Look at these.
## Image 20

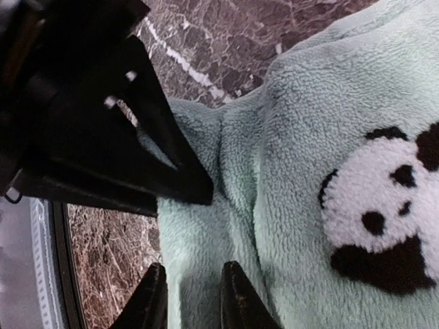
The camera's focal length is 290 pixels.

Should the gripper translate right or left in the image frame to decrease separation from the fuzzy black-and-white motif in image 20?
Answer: Right.
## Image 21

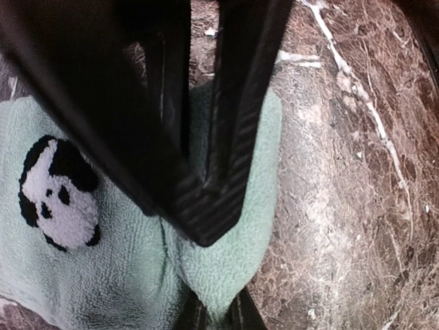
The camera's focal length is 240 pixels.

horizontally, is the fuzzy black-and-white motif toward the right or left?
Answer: Left.
